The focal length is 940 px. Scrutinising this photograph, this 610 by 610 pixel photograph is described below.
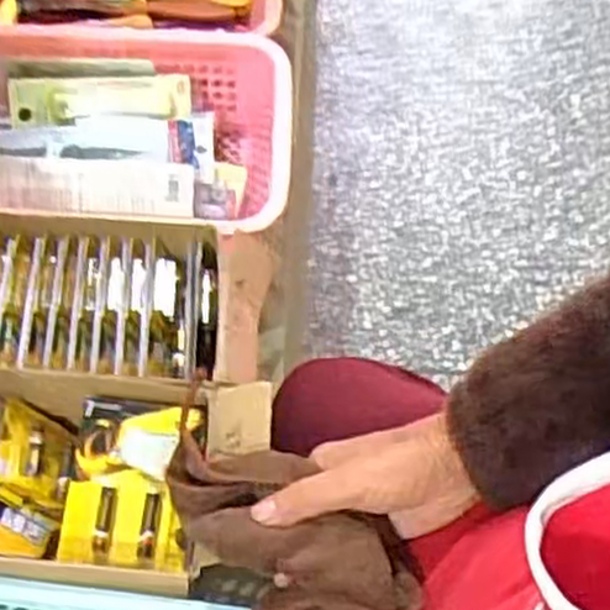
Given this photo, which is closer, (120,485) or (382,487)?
(382,487)

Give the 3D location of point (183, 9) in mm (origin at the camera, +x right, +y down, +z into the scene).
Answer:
(-121, -288, 951)

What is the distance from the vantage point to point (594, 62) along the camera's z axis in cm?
162.9

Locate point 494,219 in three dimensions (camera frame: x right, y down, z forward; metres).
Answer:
(0.275, -0.122, 1.423)

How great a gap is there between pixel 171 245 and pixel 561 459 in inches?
14.32

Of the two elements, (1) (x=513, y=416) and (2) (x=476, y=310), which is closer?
(1) (x=513, y=416)

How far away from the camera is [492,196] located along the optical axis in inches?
56.88

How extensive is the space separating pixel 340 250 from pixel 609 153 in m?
0.464

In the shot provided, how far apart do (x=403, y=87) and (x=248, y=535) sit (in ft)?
3.911

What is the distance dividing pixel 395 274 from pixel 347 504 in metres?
0.854

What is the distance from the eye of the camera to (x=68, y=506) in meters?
0.613

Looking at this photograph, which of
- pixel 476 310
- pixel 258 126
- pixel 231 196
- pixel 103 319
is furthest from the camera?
pixel 476 310

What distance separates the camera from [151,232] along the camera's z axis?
71.7cm

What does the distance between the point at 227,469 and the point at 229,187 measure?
322mm

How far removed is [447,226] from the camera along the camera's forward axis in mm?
1405

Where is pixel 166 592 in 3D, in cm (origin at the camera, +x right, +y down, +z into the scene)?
(-8.5, 17.7, 56.5)

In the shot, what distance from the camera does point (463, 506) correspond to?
0.535 metres

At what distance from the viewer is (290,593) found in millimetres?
516

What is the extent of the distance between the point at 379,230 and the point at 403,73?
13.57 inches

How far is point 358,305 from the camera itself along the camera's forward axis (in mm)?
1312

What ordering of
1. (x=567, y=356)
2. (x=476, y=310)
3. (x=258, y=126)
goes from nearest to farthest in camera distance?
1. (x=567, y=356)
2. (x=258, y=126)
3. (x=476, y=310)

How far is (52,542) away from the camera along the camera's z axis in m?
0.620

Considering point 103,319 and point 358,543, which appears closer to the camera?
point 358,543
